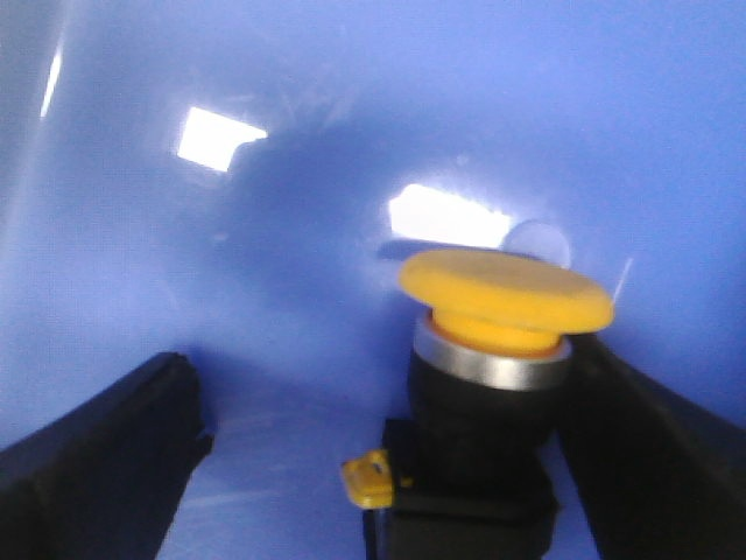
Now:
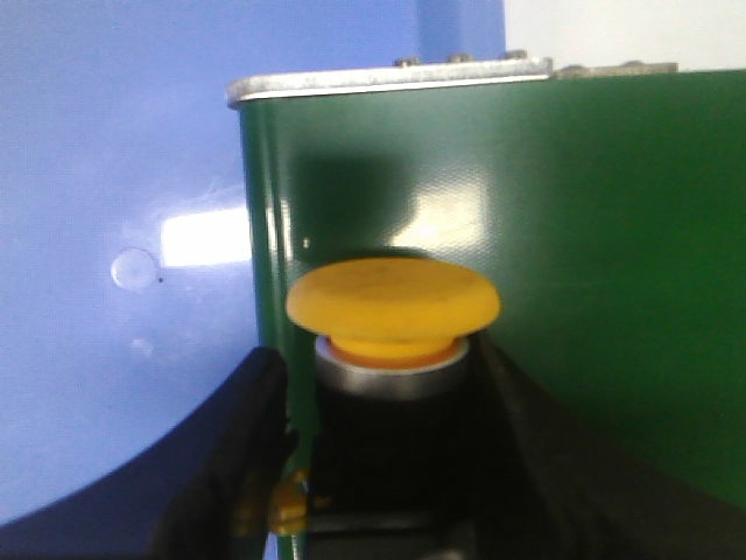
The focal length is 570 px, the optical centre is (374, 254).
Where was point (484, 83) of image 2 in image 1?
out of view
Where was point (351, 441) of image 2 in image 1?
moved
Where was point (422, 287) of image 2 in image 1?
moved
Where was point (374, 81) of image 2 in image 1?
out of view
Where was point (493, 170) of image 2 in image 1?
out of view
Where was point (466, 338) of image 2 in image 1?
on the gripper
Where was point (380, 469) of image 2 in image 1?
moved
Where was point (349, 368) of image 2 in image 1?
moved
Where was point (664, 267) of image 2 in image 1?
out of view
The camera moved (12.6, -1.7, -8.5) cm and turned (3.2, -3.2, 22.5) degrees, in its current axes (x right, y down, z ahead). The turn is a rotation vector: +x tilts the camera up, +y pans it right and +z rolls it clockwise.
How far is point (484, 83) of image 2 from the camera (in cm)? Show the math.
In image 1: out of view, so can't triangulate
Depth by eye: about 14.7 cm
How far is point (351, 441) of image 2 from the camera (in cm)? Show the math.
In image 1: it moved, so can't triangulate
Depth by eye: about 10.8 cm
